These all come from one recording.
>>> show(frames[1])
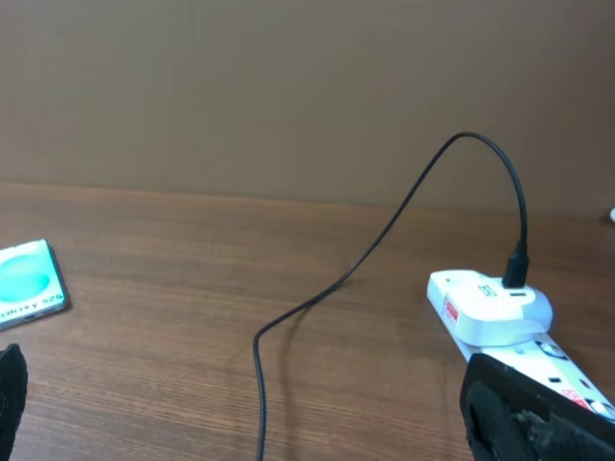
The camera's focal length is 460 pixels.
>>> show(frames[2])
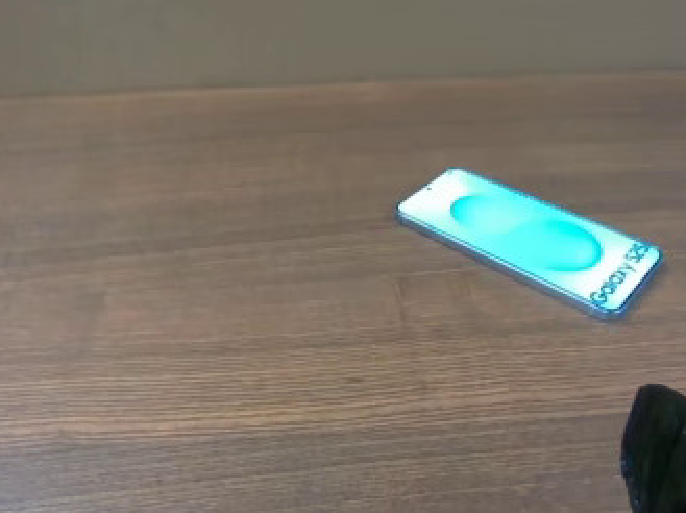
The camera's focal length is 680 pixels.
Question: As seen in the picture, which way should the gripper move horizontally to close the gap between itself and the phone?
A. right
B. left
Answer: A

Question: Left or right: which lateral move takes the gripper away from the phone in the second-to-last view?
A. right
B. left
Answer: A

